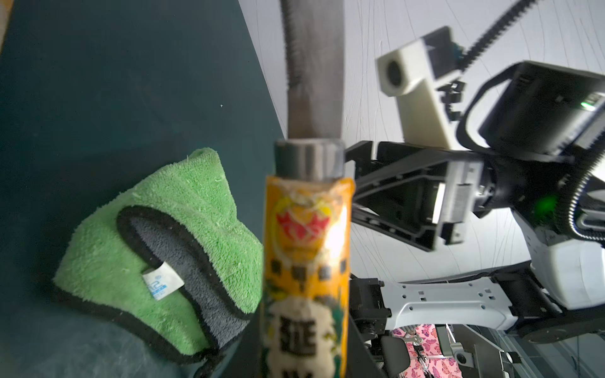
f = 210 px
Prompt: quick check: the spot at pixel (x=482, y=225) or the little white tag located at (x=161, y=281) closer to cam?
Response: I'd say the little white tag located at (x=161, y=281).

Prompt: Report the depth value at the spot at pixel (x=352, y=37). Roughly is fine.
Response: Approximately 52 centimetres.

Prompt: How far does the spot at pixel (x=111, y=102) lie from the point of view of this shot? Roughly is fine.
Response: Estimated at 17 centimetres.

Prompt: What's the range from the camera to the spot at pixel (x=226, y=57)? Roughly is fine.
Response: The depth is 38 centimetres.

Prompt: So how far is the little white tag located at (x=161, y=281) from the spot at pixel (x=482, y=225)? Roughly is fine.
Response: Estimated: 78 centimetres.

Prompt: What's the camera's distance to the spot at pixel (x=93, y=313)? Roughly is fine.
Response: Roughly 13 centimetres.

